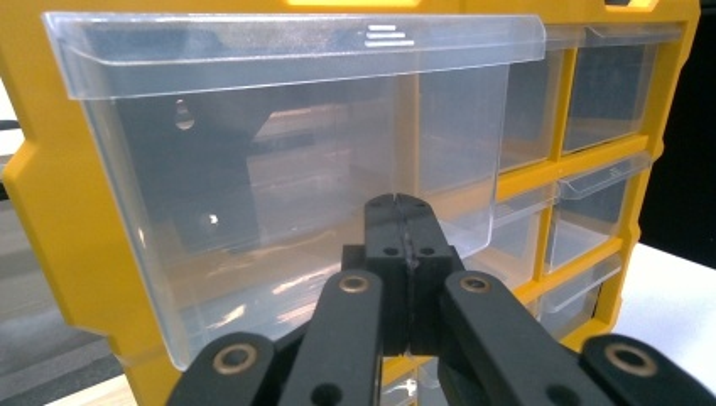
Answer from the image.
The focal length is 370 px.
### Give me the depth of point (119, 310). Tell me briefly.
The depth of point (119, 310) is 4.6 inches.

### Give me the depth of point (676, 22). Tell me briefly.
The depth of point (676, 22) is 10.0 inches.

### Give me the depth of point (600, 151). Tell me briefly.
The depth of point (600, 151) is 10.3 inches.

